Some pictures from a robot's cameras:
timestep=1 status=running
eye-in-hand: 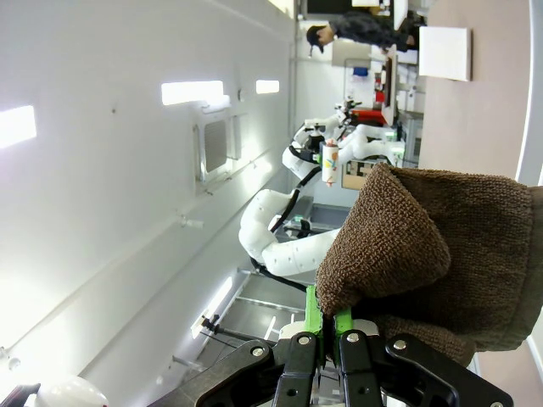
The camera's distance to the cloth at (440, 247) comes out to 0.10m.
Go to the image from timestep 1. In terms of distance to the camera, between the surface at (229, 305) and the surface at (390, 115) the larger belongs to the surface at (229, 305).
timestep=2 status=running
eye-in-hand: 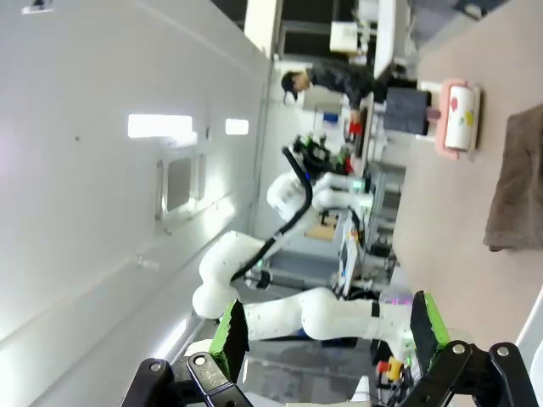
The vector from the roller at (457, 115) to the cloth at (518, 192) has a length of 0.19m.
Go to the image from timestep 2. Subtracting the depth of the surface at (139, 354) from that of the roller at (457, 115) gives -2.29m.
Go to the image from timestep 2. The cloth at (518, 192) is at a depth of 0.28m.
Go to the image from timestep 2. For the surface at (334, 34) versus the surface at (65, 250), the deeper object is the surface at (334, 34).
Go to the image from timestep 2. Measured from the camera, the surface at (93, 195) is 1.95m away.
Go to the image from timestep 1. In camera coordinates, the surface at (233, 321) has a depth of 3.78m.
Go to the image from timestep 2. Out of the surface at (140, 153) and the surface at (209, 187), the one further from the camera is the surface at (209, 187).
